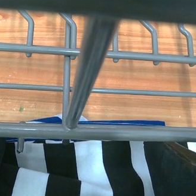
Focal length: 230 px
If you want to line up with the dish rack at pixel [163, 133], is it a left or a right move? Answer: right
